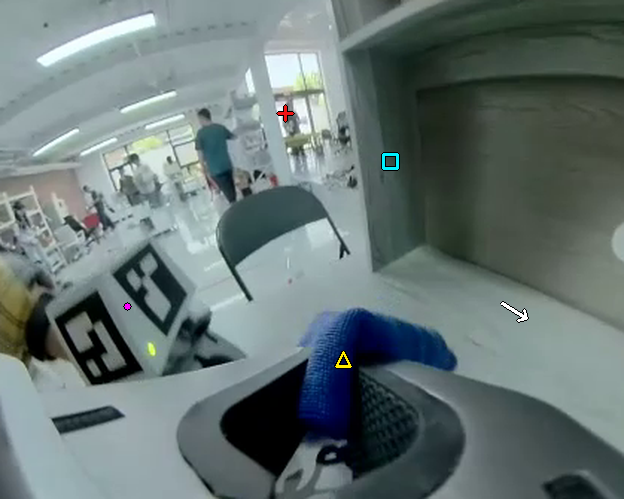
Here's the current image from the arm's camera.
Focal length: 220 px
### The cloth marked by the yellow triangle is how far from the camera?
Its depth is about 3.5 inches.

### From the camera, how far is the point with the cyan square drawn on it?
Roughly 11.9 inches.

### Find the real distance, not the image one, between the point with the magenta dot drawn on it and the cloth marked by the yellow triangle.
Roughly 4.4 inches in a straight line.

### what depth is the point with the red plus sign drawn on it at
142.9 inches or so.

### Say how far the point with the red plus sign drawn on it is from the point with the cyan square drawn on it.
Somewhere around 161.6 inches.

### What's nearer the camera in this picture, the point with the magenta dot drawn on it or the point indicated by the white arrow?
It looks like the point with the magenta dot drawn on it is nearer.

